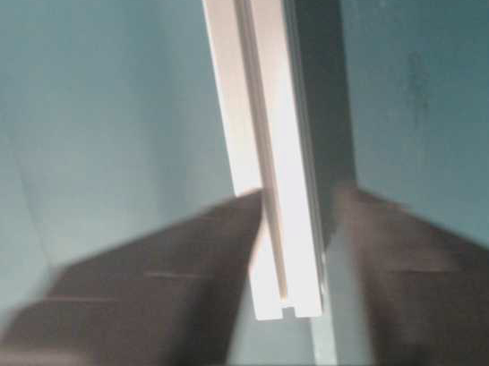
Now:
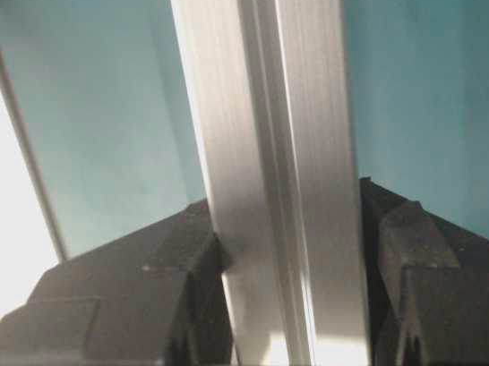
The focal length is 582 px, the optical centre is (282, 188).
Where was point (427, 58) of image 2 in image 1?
[454, 157]
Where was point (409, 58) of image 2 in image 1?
[425, 156]
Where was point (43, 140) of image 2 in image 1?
out of view
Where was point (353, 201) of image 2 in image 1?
moved
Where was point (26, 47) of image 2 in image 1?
out of view
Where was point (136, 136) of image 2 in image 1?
out of view
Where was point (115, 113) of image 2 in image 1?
out of view
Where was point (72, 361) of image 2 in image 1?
on the gripper
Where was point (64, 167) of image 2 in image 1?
out of view
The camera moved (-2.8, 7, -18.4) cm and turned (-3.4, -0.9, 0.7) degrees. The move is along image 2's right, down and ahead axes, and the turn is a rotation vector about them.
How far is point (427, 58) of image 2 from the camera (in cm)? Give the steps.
In image 1: (454, 157)
Lens distortion: small
Without the rotation = (454, 157) rotated by (3.4, 0.9, -0.7) degrees = (464, 120)
Shift in y = 120 − 58 = 62 px
Pixels from centre = 120 − 188 = -68 px
Depth = (focal length × move down − pixels from centre × move ahead) ÷ shift = (582 × 7 − (-68) × (-18.4)) ÷ 62 = (4074 − 1251.2) ÷ 62 = 2822.8 ÷ 62 = 45.5 cm
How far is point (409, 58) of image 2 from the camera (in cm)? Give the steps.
In image 1: (425, 156)
Lens distortion: small
Without the rotation = (425, 156) rotated by (3.4, 0.9, -0.7) degrees = (435, 119)
Shift in y = 119 − 58 = 61 px
Pixels from centre = 119 − 188 = -69 px
Depth = (focal length × move down − pixels from centre × move ahead) ÷ shift = (582 × 7 − (-69) × (-18.4)) ÷ 61 = (4074 − 1269.6) ÷ 61 = 2804.4 ÷ 61 = 46.0 cm
